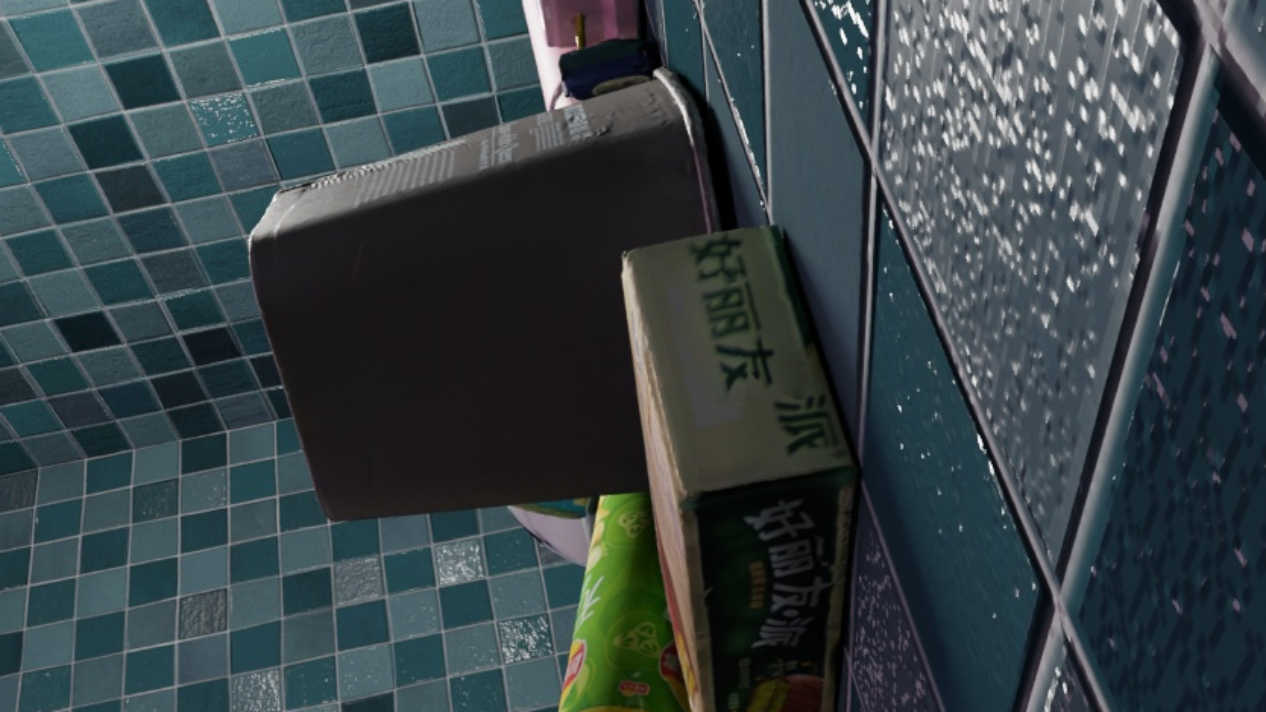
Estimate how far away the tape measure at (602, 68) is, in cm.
80.3
